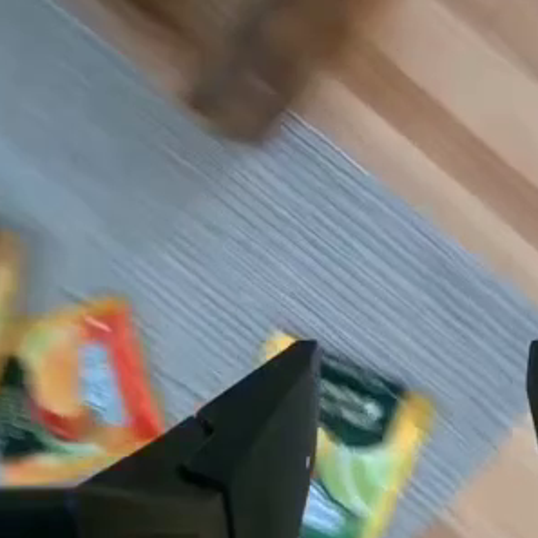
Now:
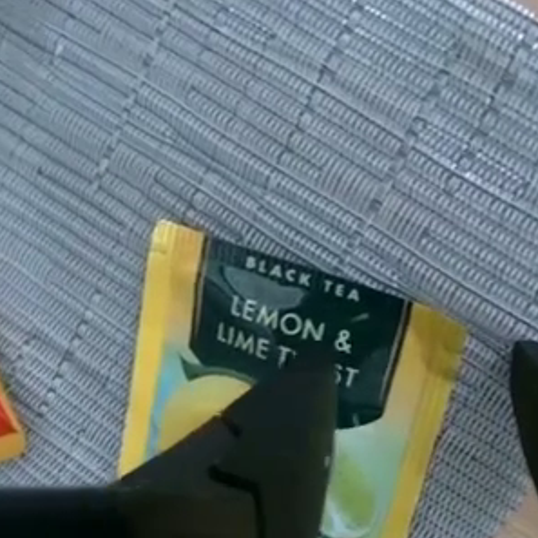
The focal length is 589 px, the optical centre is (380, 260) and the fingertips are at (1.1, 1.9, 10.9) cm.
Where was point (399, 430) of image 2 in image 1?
[393, 453]
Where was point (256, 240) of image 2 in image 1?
[331, 350]
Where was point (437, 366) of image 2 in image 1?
[418, 423]
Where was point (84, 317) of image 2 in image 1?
[217, 378]
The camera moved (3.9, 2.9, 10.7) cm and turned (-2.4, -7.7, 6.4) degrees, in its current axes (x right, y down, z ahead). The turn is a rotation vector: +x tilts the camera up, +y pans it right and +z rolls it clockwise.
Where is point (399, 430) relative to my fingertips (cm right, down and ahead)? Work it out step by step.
Same point in image 1: (393, 453)
Lens distortion: small
With the camera's turn undone = (393, 453) rotated by (2.4, 7.7, -6.4) degrees = (492, 422)
Parallax in x = 492 - 399 = 93 px
Pixels from centre = 492 - 380 = 112 px
Depth = (focal length × move right - pixels from centre × move ahead) / parallax = (589 × 3.9 - 112 × 10.7) / 93 = (2297.1 - 1198.4) / 93 = 1098.7 / 93 = 11.8 cm
Right of the camera = (x - centre x) × depth / focal length = (399 - 380) × 11.8 / 589 = 0.4 cm
Down from the camera = (y - centre y) × depth / focal length = (430 - 260) × 11.8 / 589 = 3.4 cm
Offset = (right, down, depth) - fingertips = (0.4, 3.4, 11.8) - (1.1, 1.9, 10.9) = (-0.7, 1.5, 0.9) cm
Between the fingers? maybe
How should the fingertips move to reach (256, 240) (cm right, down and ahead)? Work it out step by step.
Same point in image 1: (331, 350)
Lens distortion: small
With the camera's turn undone = (331, 350) rotated by (2.4, 7.7, -6.4) degrees = (419, 325)
Parallax in x = 419 - 256 = 163 px
Pixels from centre = 419 - 380 = 39 px
Depth = (focal length × move right - pixels from centre × move ahead) / parallax = (589 × 3.9 - 39 × 10.7) / 163 = (2297.1 - 417.3) / 163 = 1879.8 / 163 = 11.5 cm
Right of the camera = (x - centre x) × depth / focal length = (256 - 380) × 11.5 / 589 = -2.4 cm
Down from the camera = (y - centre y) × depth / focal length = (240 - 260) × 11.5 / 589 = -0.4 cm
Offset = (right, down, depth) - fingertips = (-2.4, -0.4, 11.5) - (1.1, 1.9, 10.9) = (-3.5, -2.3, 0.6) cm
Between the fingers? no
